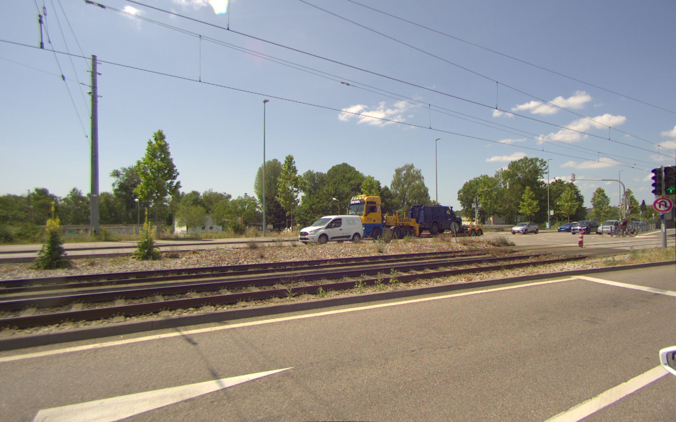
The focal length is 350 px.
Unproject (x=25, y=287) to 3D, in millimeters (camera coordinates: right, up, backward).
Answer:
(-6718, -1510, -7398)

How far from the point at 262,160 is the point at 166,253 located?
20003mm

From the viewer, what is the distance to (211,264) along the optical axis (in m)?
11.8

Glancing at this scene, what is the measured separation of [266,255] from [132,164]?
18.7 metres

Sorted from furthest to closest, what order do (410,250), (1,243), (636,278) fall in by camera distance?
(1,243)
(410,250)
(636,278)

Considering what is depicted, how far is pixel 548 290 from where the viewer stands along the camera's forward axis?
6.85 meters

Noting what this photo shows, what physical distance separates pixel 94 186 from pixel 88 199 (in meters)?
0.95

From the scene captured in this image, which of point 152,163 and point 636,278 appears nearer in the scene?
point 636,278

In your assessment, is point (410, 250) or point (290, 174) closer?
point (410, 250)

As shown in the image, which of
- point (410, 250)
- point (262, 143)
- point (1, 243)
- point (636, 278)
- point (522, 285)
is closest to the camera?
point (522, 285)

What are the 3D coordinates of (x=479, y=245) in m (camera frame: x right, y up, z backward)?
(7.49, -1.67, -18.76)

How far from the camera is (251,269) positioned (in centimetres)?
996

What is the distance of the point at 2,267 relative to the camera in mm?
9983

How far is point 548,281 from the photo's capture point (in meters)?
7.62

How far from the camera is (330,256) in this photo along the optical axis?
13199 mm

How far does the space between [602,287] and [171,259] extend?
1279 centimetres

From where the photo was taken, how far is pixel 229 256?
1291cm

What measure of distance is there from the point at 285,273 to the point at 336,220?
40.0 feet

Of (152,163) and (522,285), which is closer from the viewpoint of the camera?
(522,285)

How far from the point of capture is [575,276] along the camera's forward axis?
323 inches

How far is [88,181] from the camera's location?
77.4 ft

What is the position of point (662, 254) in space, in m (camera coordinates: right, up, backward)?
(10.90, -1.34, -11.76)

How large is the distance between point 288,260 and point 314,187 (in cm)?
5682
